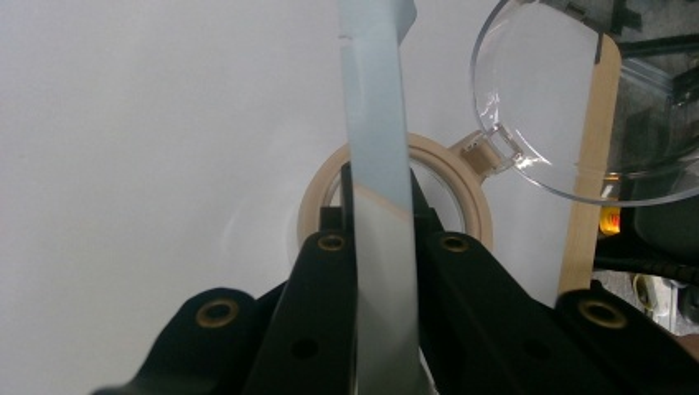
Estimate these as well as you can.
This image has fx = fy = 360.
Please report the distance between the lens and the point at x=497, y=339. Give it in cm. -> 5.3
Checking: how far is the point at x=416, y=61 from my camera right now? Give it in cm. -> 27.2
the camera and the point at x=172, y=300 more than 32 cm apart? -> No.
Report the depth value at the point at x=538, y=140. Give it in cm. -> 27.9
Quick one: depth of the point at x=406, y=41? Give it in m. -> 0.273
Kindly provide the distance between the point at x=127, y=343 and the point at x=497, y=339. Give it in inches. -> 8.1
